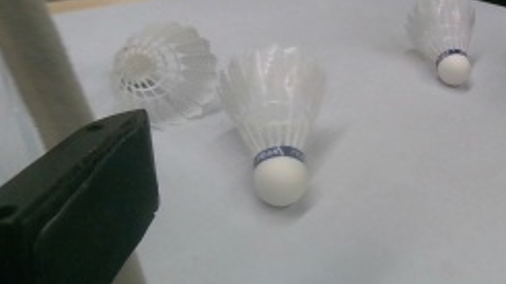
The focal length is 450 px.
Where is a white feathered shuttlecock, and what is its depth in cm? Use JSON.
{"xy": [163, 71], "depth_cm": 27.8}
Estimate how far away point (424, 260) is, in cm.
19.5
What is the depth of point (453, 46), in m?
0.360
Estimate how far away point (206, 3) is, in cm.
47.8
